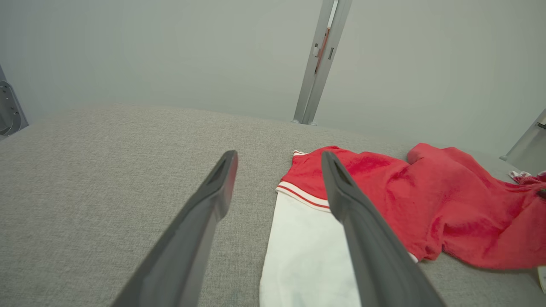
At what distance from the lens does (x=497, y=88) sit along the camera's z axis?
2.394 ft

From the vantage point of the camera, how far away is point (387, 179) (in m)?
0.247

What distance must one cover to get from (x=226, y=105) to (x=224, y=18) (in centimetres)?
26.3

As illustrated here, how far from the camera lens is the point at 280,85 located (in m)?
0.690

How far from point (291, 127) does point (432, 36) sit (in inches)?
23.35

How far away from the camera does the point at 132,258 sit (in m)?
0.166

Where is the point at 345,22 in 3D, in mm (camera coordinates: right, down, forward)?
(213, -365, 601)

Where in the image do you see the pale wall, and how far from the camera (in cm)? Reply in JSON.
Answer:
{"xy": [128, 51], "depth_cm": 60.9}

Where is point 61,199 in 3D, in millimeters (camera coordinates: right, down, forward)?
(-211, 53, 196)

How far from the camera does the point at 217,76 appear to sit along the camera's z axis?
0.663m

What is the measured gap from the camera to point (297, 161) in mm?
293

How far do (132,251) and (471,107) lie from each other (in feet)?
3.574

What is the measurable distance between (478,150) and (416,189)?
0.981m

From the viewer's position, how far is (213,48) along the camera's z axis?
0.617m

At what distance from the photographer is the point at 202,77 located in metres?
0.662

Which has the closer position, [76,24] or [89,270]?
[89,270]

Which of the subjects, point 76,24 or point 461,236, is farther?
point 76,24

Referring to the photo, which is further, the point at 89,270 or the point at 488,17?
the point at 488,17
